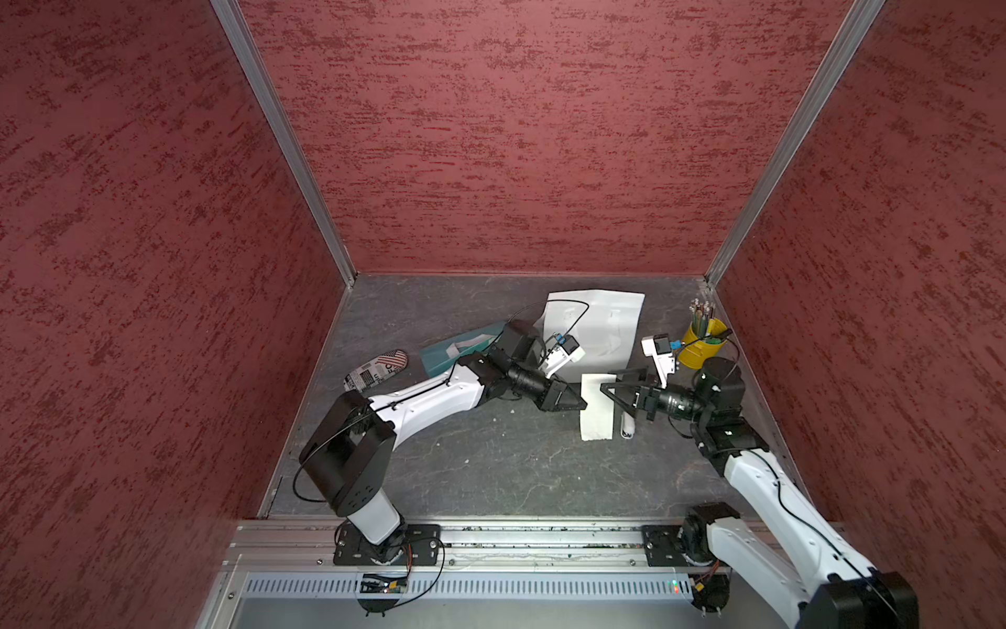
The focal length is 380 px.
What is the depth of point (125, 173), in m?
0.544
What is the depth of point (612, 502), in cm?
81.3
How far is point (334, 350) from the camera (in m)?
1.057
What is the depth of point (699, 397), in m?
0.638
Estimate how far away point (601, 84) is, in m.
0.816
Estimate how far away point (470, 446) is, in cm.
88.5
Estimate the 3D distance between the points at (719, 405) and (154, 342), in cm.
89.3
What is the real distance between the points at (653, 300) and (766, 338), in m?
0.313
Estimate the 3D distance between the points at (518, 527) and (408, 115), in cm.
93.5
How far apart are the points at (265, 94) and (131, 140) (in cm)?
34.6
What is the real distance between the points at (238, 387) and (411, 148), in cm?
65.4
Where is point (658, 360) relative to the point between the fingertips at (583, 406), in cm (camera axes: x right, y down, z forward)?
11.9, -9.9, -7.4
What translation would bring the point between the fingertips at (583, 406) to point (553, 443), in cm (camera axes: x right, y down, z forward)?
-4.7, 12.3, 14.3
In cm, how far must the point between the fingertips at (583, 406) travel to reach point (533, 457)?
21.3
